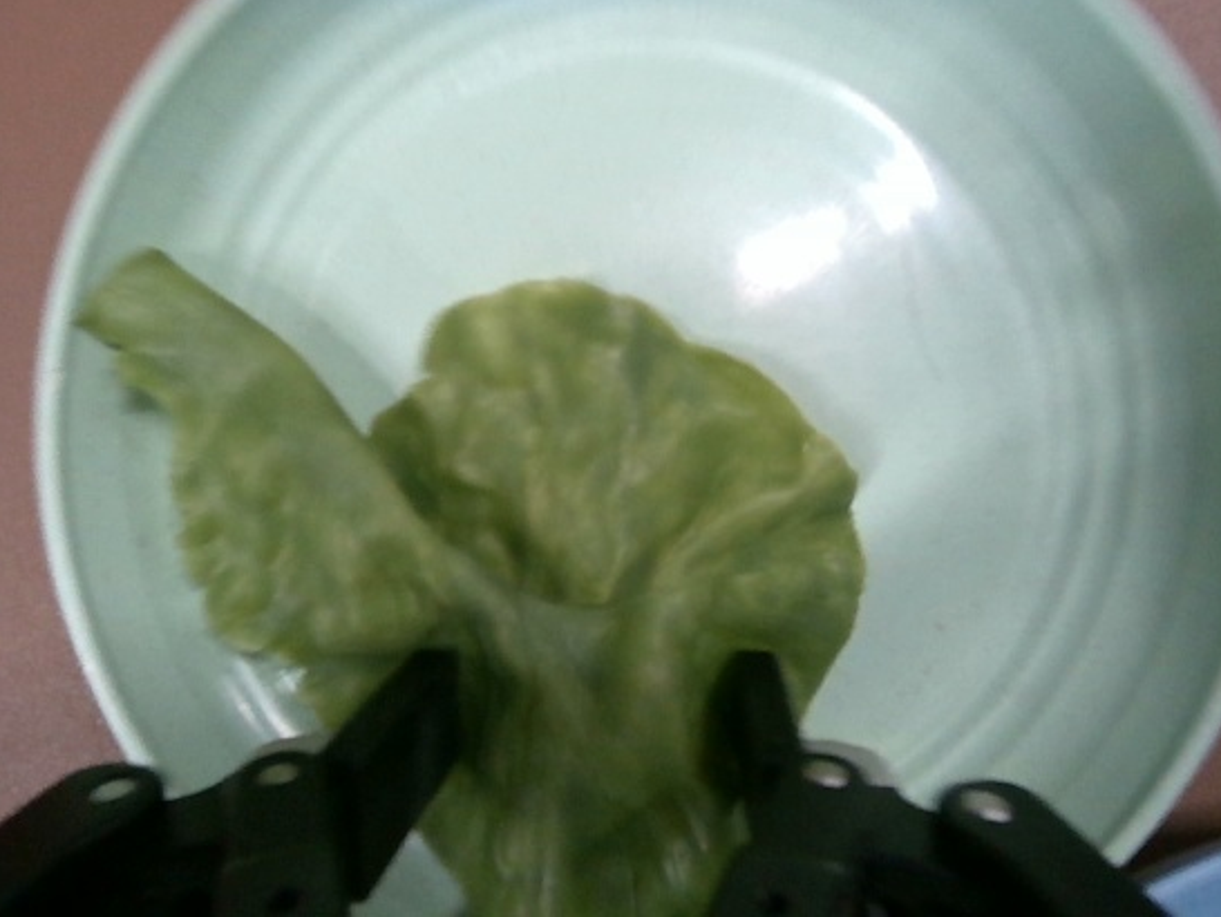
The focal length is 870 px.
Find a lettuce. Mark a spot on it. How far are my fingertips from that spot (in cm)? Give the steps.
Where the fingertips would meet: at (589, 717), depth ≈ 16.4 cm
Lettuce: at (595, 504), depth ≈ 14.6 cm
Forward = object depth - fingertip depth = 14.6 - 16.4 = -1.8 cm
Right of the fingertips ≈ 0.2 cm
Down from the fingertips ≈ -4.3 cm
Total distance = √(forward² + right² + down²) = √((-1.8)² + 0.2² + (-4.3)²) = 4.7 cm
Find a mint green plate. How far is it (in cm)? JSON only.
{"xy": [799, 95], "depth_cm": 16.9}
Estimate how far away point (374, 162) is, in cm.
16.3
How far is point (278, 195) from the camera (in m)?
0.163
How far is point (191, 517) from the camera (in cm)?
14.1
